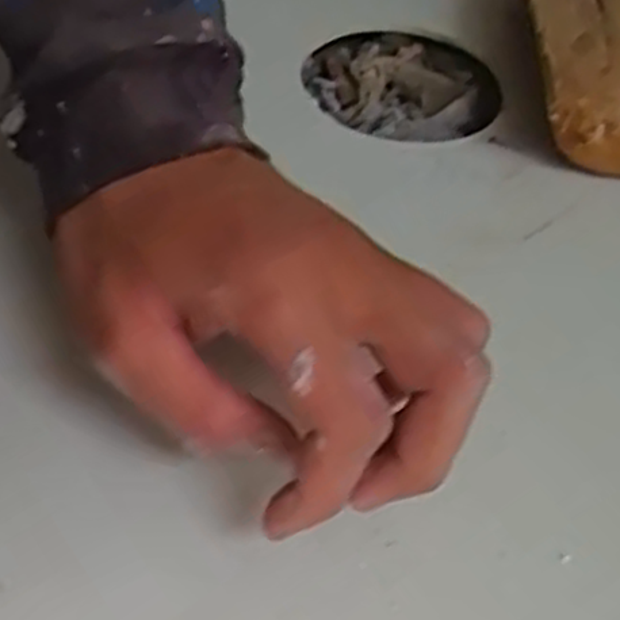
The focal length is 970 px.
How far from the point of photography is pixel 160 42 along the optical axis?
0.905ft

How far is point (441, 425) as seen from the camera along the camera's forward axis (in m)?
0.246

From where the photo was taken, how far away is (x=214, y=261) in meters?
0.241

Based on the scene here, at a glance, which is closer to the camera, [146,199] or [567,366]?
[146,199]

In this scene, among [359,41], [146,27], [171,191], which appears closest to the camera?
[171,191]

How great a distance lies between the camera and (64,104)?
0.904 feet

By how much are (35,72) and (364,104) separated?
241 millimetres

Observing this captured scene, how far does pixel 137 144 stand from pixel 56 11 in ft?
0.140

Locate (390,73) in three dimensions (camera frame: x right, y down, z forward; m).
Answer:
(0.039, -0.116, 0.494)

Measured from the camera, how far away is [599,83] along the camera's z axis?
0.386m

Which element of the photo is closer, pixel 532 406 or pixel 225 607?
pixel 225 607

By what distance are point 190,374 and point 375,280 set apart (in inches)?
2.17

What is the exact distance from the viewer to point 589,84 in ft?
1.266

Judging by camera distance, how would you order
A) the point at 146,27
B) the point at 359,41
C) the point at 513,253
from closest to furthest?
the point at 146,27 → the point at 513,253 → the point at 359,41

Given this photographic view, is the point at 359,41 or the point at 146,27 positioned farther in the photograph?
the point at 359,41

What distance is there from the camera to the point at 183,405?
25.9 cm

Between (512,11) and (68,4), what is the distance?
27.3 cm

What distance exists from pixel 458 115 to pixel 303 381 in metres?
0.272

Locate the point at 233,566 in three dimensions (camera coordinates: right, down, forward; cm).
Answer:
(-2.2, 7.5, 27.6)

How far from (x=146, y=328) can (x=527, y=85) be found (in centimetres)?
27.9

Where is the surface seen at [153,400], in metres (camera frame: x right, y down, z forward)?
(-0.043, 0.025, 0.261)

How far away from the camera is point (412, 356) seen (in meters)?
0.245

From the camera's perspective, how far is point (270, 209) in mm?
257
